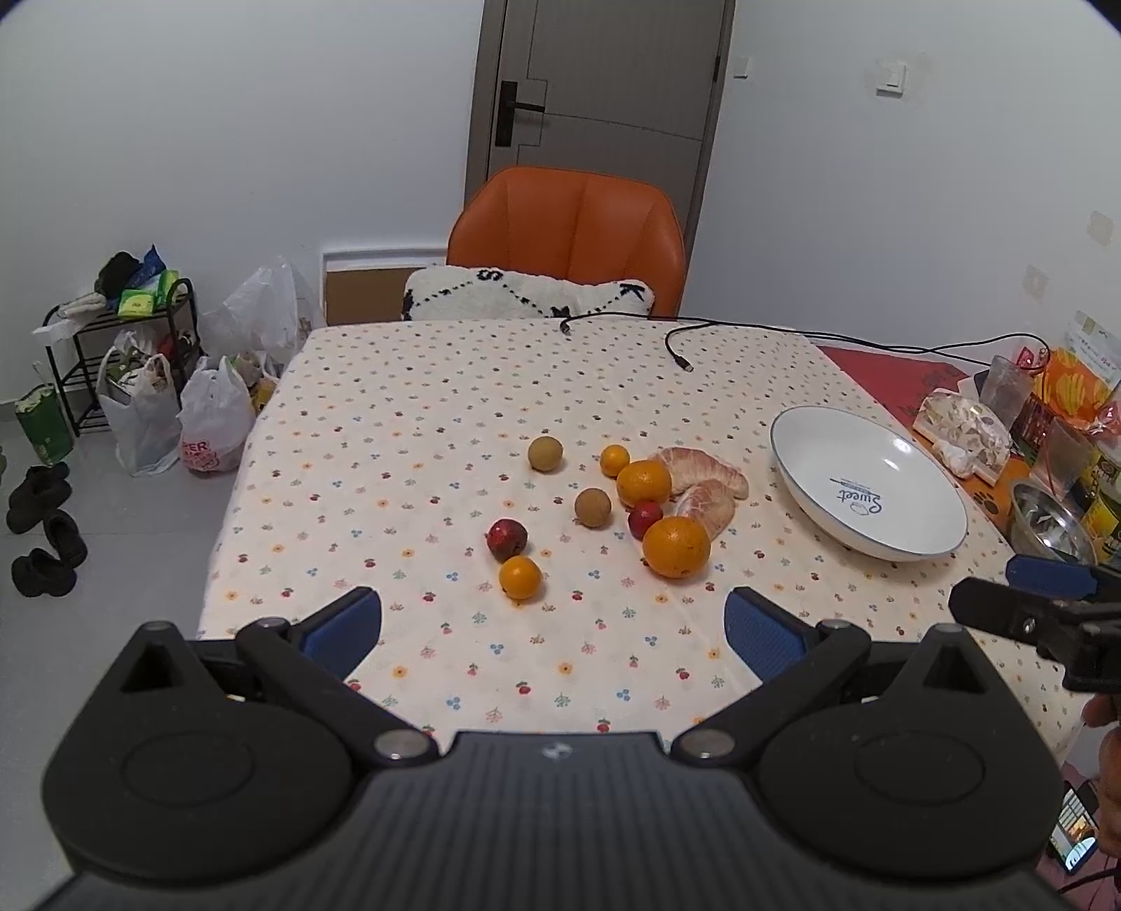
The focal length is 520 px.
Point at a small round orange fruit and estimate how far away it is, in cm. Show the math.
Pixel: (675, 545)
Endpoints: (642, 547), (710, 547)
Size in the image = 710 − 642 = 68 px
Physical size ≈ 4.3 cm
Depth = focal length × physical size / size in the image = 520 × 4.3 / 68 = 32.9 cm
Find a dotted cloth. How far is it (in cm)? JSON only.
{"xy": [383, 460], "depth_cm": 39.3}
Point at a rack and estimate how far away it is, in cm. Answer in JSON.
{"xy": [181, 359], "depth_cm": 140.7}
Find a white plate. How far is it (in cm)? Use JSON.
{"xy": [858, 478], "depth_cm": 44.2}
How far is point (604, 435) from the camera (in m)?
0.456
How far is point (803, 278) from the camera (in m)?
1.322
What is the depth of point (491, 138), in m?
1.469
